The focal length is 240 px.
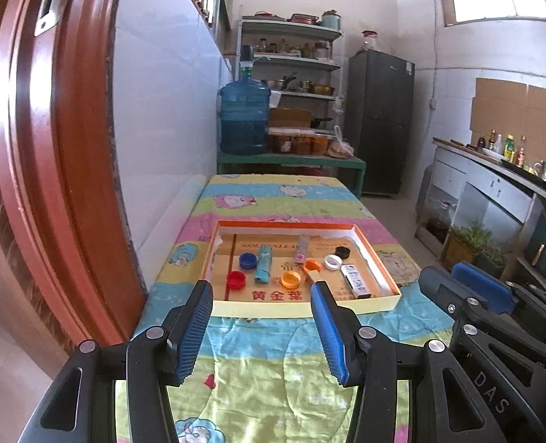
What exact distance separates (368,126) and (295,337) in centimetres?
220.9

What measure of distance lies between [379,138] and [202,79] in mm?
1927

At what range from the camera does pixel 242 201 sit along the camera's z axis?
0.679 m

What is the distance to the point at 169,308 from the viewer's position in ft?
1.026

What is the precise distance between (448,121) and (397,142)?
0.604 metres

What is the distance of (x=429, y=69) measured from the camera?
1.698m

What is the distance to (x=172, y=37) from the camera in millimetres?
340

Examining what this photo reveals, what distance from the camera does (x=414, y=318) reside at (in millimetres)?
315

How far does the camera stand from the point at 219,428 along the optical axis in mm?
170

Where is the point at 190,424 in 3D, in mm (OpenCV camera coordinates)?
(-82, 207, 168)

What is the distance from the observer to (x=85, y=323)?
0.223 meters

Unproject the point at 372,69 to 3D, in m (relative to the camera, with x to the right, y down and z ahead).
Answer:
(0.936, -1.400, 1.761)

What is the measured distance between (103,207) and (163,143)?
216mm

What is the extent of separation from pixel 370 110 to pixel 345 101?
13.96 inches

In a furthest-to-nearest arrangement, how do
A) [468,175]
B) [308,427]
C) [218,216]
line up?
[468,175], [218,216], [308,427]

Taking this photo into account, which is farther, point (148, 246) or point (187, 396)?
point (148, 246)

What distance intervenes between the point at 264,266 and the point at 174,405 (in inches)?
10.25

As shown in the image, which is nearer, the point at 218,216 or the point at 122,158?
the point at 122,158

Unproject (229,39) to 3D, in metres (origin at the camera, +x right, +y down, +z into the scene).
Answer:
(-0.435, -1.944, 1.986)

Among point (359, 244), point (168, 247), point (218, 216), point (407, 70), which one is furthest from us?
point (407, 70)

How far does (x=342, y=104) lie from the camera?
2.045 m

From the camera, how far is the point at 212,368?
9.33 inches

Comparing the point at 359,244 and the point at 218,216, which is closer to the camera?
the point at 359,244
